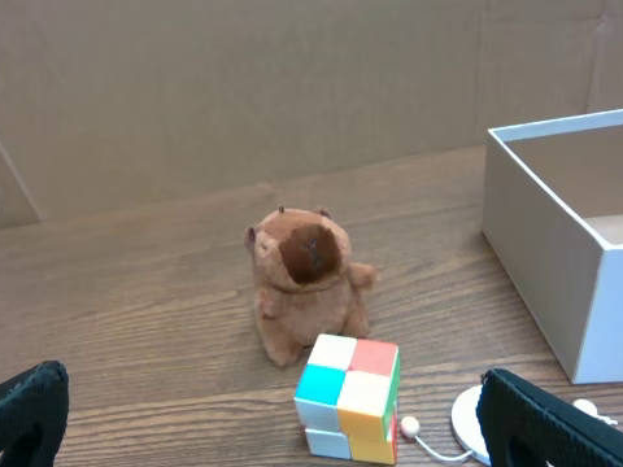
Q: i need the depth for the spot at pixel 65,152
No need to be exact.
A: 0.57 meters.
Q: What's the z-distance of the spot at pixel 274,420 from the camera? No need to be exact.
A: 0.28 meters.
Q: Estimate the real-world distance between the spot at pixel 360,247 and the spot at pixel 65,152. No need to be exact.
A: 0.44 meters.
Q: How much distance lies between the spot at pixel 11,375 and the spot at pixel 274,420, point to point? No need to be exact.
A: 0.25 meters.
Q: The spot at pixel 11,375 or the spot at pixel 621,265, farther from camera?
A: The spot at pixel 11,375.
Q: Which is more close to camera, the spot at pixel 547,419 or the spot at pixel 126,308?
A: The spot at pixel 547,419.
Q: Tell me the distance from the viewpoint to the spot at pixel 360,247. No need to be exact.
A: 0.43 meters.
